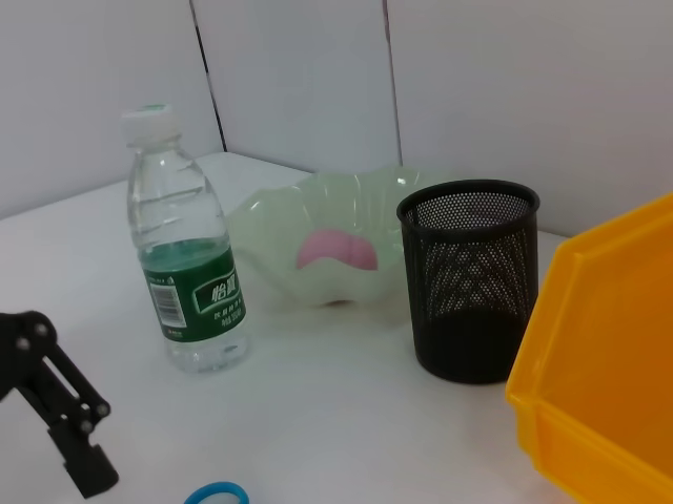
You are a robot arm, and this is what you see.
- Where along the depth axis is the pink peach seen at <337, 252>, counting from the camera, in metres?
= 0.482
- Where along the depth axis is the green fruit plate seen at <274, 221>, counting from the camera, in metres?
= 0.588
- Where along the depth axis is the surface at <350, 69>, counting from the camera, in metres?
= 0.700
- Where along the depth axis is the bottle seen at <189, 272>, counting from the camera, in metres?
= 0.406
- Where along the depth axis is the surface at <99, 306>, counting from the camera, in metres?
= 0.558
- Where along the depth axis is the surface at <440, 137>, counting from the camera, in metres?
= 0.633
